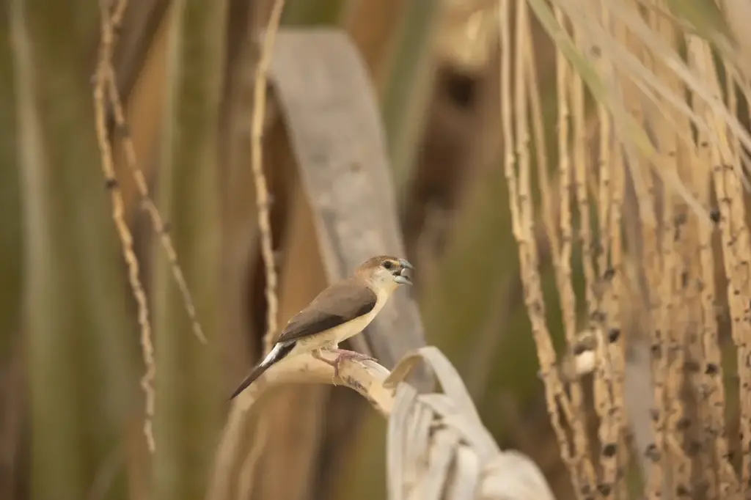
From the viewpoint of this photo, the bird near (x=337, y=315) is 59.3 cm away.
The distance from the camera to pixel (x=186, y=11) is 64.9 cm.
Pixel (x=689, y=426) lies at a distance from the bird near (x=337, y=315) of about 17.6 cm.
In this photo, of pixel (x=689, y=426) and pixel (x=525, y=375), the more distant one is pixel (x=525, y=375).
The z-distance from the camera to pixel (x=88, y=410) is 71.2 cm.
